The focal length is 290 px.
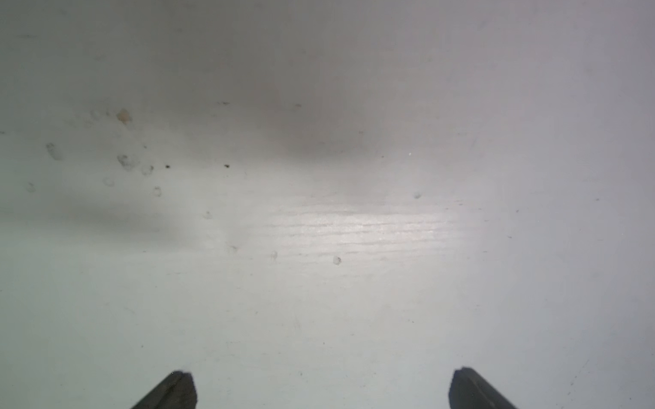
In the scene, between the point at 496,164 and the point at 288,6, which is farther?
the point at 496,164

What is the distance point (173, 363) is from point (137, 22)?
0.143 m

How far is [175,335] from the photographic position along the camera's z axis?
0.454 ft

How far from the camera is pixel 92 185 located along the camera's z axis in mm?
105

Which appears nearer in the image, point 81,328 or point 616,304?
point 81,328

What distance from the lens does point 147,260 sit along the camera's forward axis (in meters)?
0.120

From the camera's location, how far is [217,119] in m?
0.102

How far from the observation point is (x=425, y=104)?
0.361 ft

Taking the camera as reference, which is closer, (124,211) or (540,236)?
(124,211)

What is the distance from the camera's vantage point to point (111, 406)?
0.152 m

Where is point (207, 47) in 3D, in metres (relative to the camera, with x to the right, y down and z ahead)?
(-0.038, -0.046, 0.093)

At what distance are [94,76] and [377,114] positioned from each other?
93 millimetres

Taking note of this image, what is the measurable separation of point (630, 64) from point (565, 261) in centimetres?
9.0

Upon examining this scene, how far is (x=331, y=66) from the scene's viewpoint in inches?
3.95

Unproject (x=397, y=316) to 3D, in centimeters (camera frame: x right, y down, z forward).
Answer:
(3.8, 5.8, 15.5)

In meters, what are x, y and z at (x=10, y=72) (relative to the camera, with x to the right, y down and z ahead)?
(-0.096, -0.037, 0.088)

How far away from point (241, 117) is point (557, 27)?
0.116m

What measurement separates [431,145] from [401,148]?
0.040 feet

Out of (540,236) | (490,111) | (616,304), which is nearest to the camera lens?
(490,111)

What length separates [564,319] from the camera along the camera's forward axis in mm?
175

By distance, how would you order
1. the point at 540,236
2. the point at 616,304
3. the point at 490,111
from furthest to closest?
the point at 616,304
the point at 540,236
the point at 490,111

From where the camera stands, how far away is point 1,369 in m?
0.132

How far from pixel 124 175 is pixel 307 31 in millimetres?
80
